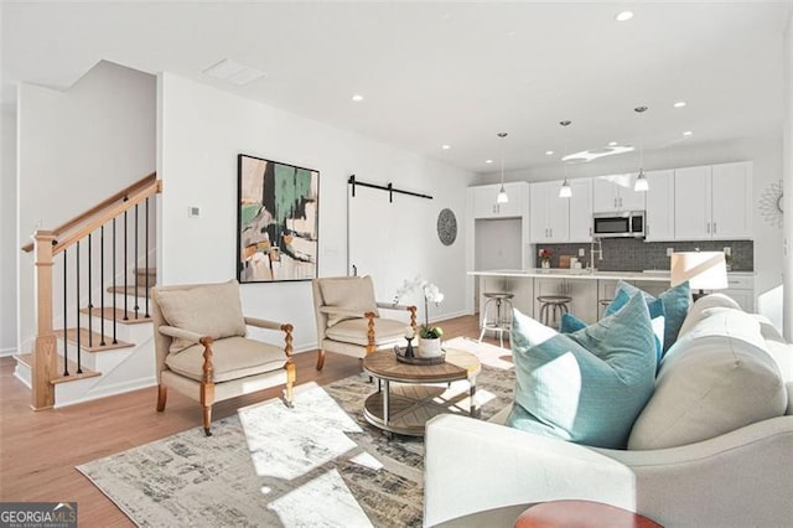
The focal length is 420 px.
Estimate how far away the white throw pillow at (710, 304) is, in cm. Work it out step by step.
Edges: (680, 333), (741, 308)
Physical span ≈ 34.9 cm
Apparent span = √((741 − 680)² + (333 − 308)²) = 66 px
Depth = focal length × physical span ÷ apparent span = 420 × 34.9 ÷ 66 = 222.1 cm
